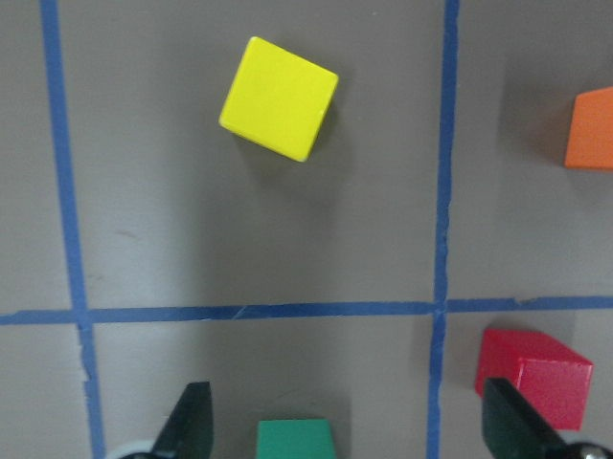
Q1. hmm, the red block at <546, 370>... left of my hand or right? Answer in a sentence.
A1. Measured against the claw, the red block at <546, 370> lies right.

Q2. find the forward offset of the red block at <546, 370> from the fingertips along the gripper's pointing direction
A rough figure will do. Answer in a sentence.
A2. The forward distance from the fingertips along the tool axis to the red block at <546, 370> is 0.12m.

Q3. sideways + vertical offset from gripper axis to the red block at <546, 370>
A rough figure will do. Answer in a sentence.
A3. The in-plane displacement from the gripper axis to the red block at <546, 370> amounts to 0.14m to the right and 0.05m down.

